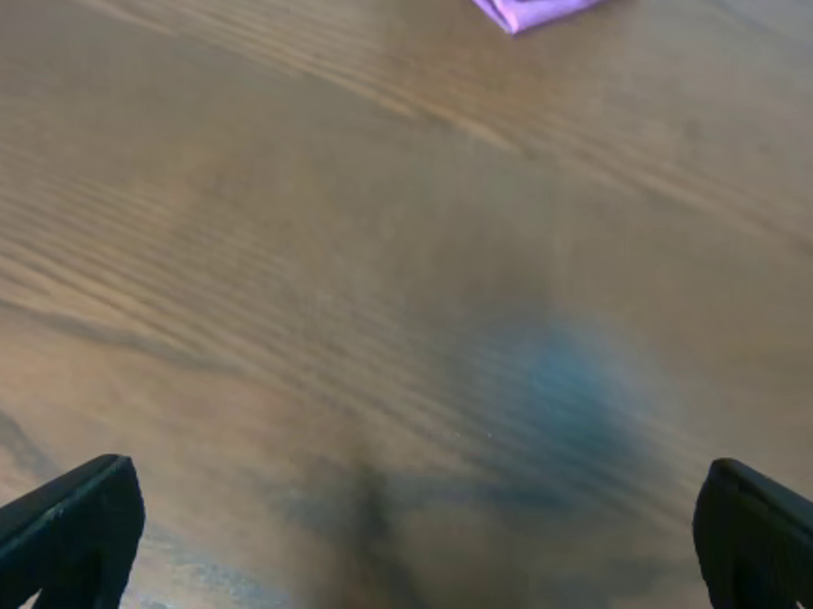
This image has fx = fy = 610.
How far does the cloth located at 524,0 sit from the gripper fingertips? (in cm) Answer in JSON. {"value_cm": 38.7}
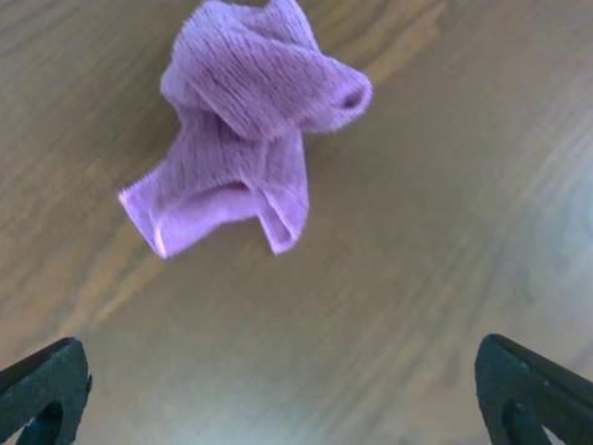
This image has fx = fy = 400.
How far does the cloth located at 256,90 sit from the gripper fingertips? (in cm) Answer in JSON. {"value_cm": 14.3}
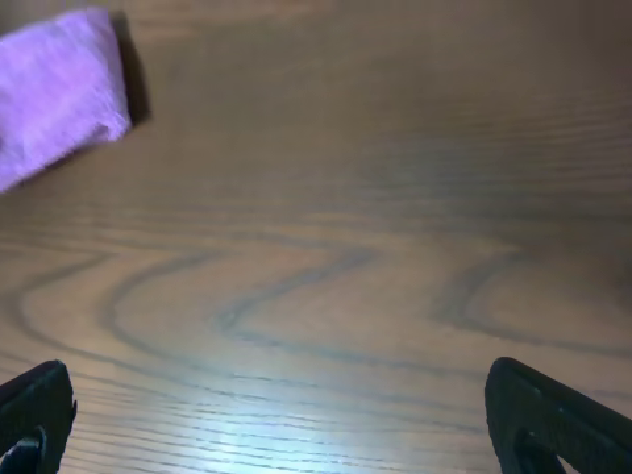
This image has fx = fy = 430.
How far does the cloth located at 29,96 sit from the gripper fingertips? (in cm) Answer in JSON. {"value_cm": 35.0}
